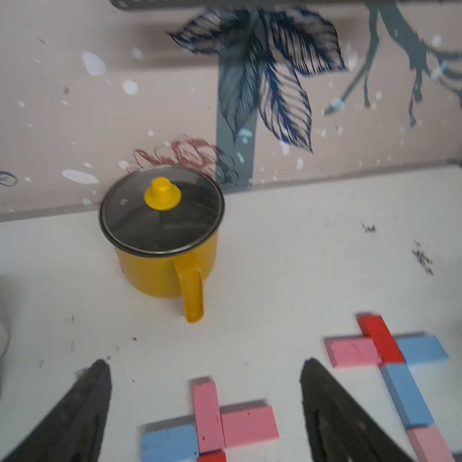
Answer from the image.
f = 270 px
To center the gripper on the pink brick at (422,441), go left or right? Right
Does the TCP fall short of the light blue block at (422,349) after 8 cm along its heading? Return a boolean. True
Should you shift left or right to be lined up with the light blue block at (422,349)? Right
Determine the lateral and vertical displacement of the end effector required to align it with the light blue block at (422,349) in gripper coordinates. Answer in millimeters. Right by 291 mm / down by 215 mm
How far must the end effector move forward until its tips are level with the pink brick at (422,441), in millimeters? 94 mm
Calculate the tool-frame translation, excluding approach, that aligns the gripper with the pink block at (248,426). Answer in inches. Right by 2 in / down by 9 in
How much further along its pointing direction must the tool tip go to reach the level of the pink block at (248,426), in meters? 0.10 m
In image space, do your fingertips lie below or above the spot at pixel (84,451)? Above
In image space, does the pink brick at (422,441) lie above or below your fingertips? Below
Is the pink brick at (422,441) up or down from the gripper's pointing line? Down
